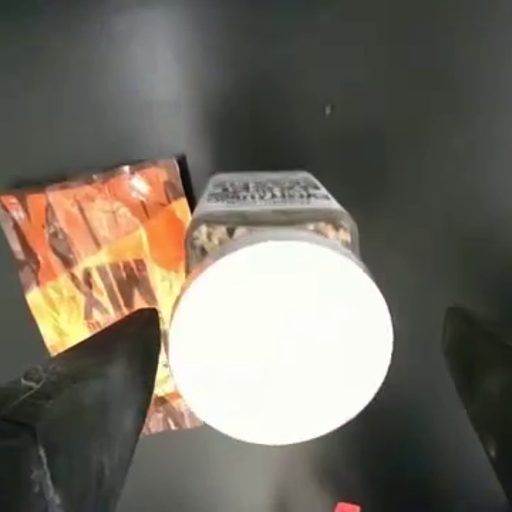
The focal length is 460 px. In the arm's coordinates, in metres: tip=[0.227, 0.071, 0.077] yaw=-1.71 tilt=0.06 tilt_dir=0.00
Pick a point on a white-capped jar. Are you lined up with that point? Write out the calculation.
White-capped jar: at (279, 334)
Where the gripper would land: (314, 332)
Offset right in the image ≈ -0.008 m
Offset up in the image ≈ 0.009 m
Image right, in the arm's axes = (cos(yaw), sin(yaw)) = (cos(-1.71), sin(-1.71)) = (-0.139, -0.990)
Image up, in the arm's axes = (-sin(yaw), cos(yaw)) = (0.990, -0.139)
Move = offset right * image right + offset up * image up = -0.008 * (-0.139, -0.990) + 0.009 * (0.990, -0.139) = (0.010, 0.007) m
Goal = tip + move = (0.227, 0.071) + (0.010, 0.007) = (0.237, 0.078) m
Distance to move = sqrt(0.010^2 + 0.007^2) = 0.012 m
Lined up (within 0.02 m)? 0.012 < 0.02, so yes
